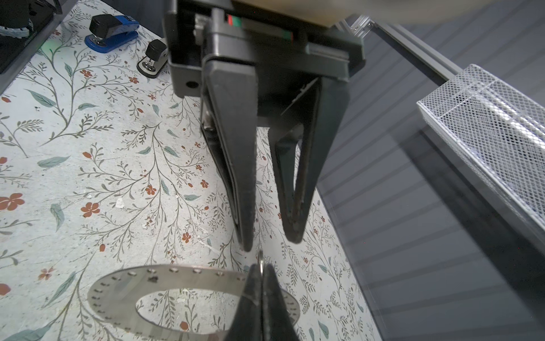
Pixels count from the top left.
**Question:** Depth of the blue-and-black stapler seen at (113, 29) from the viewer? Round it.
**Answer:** 0.38 m.

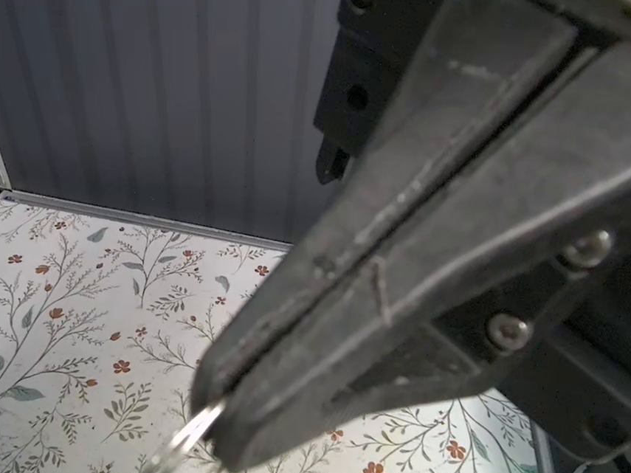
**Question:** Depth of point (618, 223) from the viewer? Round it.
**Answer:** 0.08 m.

